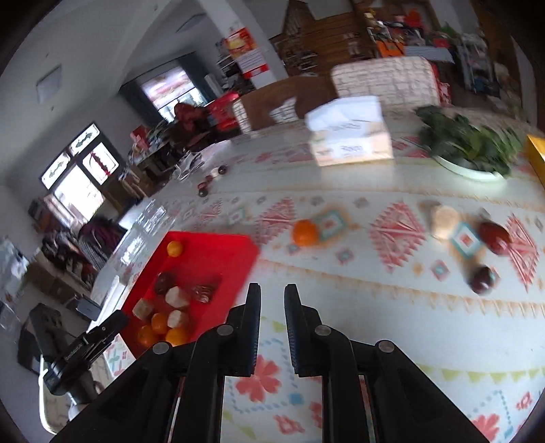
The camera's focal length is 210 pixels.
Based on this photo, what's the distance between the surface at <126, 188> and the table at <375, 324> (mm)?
5019 mm
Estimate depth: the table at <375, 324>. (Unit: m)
0.166 m
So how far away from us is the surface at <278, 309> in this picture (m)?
0.226 m
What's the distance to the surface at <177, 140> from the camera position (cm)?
305.7 cm
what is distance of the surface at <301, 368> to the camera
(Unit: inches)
2.5 in
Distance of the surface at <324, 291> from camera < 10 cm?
No
